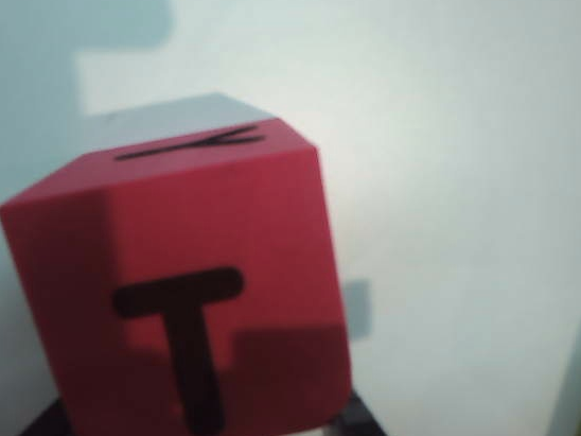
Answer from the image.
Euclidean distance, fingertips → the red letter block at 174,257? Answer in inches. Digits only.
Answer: 1.5
